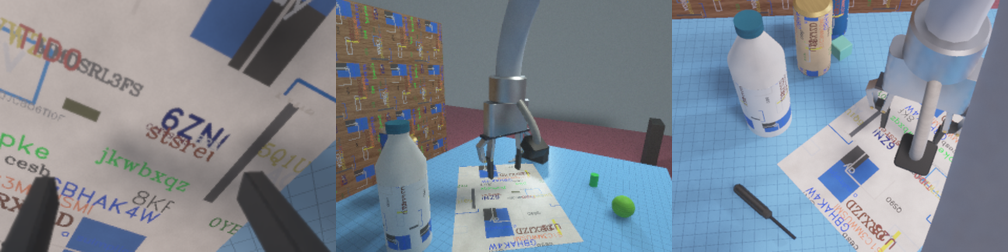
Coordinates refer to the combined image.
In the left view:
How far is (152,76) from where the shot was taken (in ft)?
0.427

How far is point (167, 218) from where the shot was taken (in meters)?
0.181

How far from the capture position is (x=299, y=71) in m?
0.141

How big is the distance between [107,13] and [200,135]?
0.252 ft

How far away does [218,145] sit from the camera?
6.14 inches

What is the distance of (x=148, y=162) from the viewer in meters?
0.155

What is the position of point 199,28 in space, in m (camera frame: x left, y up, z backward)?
(-0.012, 0.042, -0.123)

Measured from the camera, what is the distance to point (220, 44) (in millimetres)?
128

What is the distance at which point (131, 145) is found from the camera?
148mm

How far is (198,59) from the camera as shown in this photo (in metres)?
0.130

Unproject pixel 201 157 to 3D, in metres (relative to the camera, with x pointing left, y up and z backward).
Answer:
(-0.018, -0.018, -0.159)

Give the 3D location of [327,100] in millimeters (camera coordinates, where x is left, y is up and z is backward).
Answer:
(-77, 12, -152)

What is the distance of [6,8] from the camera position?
0.105 metres

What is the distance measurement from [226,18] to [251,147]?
71mm
